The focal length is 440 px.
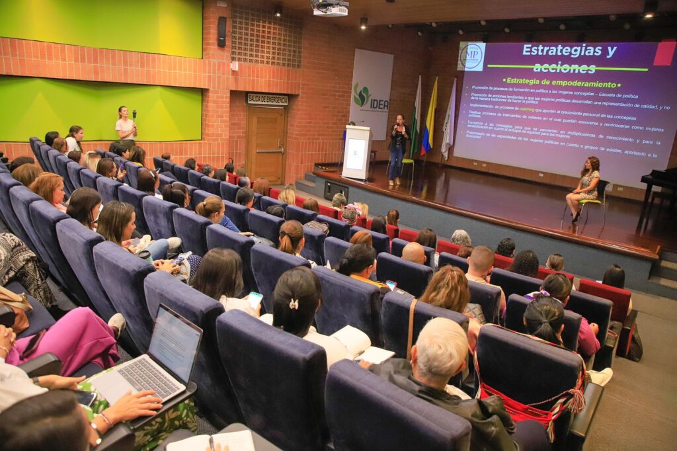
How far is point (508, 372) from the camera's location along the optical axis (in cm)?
210

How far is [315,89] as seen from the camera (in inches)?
405

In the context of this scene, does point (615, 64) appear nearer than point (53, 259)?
No

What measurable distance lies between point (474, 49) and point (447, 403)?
11.5m

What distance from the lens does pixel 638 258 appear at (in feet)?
19.1

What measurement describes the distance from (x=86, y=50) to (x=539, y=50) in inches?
363

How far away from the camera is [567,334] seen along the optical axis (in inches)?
108

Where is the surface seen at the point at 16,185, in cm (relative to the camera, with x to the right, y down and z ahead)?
(-266, -33, 368)

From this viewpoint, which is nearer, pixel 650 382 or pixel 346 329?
pixel 346 329

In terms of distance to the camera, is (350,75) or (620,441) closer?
(620,441)

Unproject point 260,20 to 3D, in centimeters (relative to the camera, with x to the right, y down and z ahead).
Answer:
(-159, -418, 908)

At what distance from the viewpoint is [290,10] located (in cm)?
930

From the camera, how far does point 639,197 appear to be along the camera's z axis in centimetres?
934

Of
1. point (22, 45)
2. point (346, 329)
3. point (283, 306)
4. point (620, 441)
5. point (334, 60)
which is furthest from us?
point (334, 60)

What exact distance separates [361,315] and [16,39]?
23.6ft

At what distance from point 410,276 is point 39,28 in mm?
7087

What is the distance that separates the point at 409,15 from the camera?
8.77 metres

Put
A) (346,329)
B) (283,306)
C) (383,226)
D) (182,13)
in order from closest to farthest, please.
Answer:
1. (283,306)
2. (346,329)
3. (383,226)
4. (182,13)

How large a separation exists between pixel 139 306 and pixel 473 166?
35.7ft

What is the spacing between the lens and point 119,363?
239cm

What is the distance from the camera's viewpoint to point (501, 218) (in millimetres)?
6984

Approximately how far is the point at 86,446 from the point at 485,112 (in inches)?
456

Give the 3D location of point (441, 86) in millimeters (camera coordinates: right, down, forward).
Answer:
(2912, -3898, 12508)
